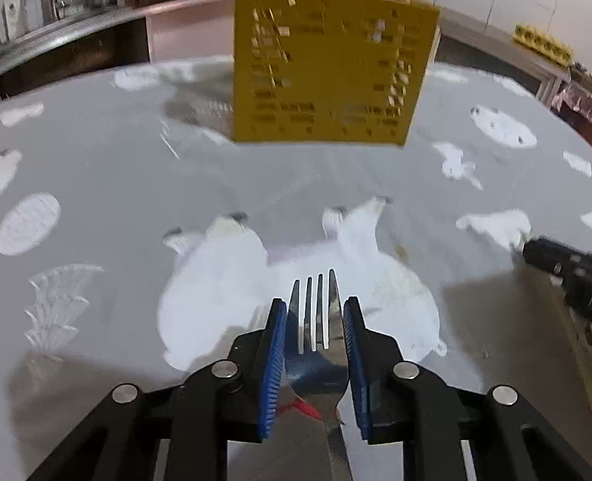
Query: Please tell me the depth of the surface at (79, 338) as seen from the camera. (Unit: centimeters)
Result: 14 cm
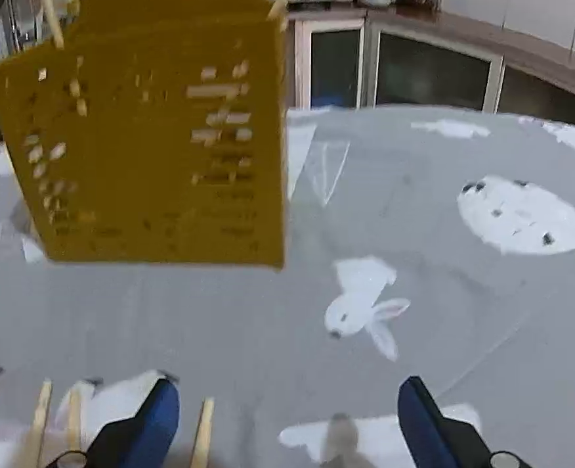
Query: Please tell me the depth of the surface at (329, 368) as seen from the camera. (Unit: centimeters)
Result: 17 cm
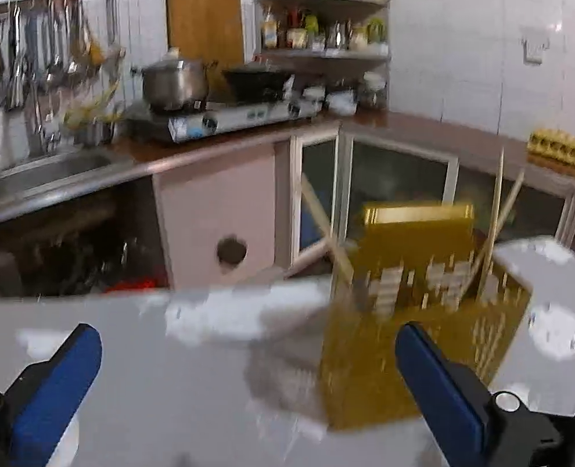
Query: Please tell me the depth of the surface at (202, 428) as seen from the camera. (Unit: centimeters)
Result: 26 cm
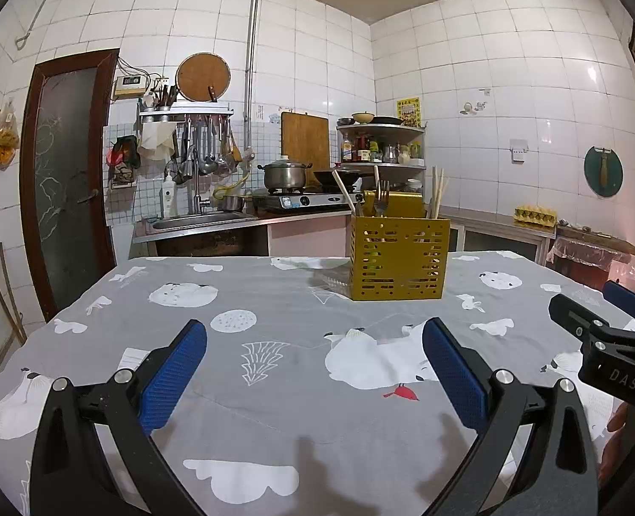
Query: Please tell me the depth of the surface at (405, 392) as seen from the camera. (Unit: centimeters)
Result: 21 cm
